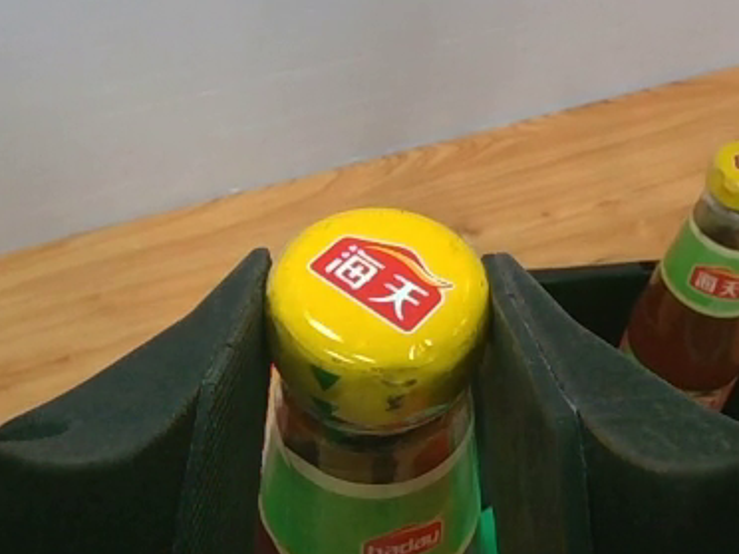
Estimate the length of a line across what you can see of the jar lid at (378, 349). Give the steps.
True span ≈ 3.3 cm
Edges: (378, 209), (378, 427)
Span in pixels = 427 − 209 = 218 px
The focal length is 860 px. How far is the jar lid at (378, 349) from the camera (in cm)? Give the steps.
Depth = focal length × true span / span in pixels = 860 × 3.3 / 218 = 13.0 cm
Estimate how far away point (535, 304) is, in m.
0.11
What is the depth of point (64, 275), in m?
0.51
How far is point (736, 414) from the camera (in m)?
0.40
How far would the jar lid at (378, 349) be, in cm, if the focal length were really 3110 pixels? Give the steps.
Depth = focal length × true span / span in pixels = 3110 × 3.3 / 218 = 47.1 cm
